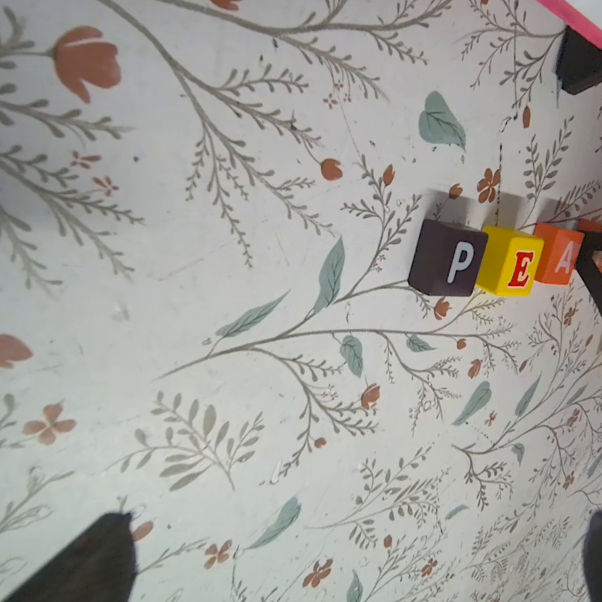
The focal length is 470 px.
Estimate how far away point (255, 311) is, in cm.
17.0
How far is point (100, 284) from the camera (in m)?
0.137
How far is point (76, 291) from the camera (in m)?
0.133
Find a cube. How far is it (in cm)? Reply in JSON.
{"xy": [561, 241], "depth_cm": 25.3}
